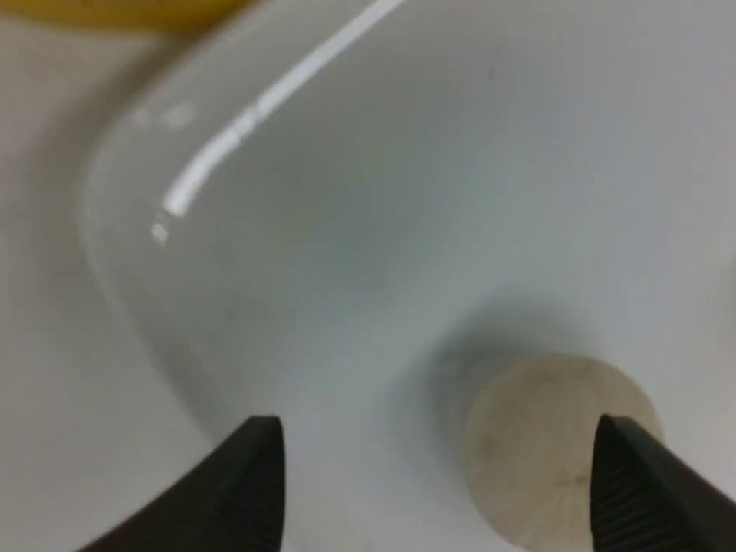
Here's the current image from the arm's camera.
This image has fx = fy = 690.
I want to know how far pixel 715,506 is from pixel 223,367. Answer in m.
0.141 m.
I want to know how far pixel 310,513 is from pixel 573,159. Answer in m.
0.133 m.
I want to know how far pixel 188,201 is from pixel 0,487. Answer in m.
0.100 m.
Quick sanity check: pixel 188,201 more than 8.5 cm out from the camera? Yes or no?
Yes.
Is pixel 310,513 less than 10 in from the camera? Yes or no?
Yes.
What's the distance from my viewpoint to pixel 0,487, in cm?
20.7 cm.
